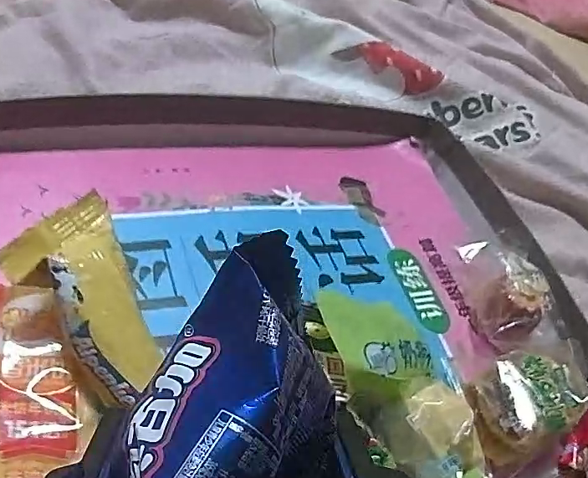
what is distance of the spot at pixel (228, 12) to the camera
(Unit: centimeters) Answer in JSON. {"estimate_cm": 35.8}
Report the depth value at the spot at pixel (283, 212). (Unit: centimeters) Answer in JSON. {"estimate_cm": 25.8}
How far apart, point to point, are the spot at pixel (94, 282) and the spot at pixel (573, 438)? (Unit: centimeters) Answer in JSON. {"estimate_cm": 16.3}
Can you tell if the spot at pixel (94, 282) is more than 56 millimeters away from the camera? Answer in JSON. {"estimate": true}
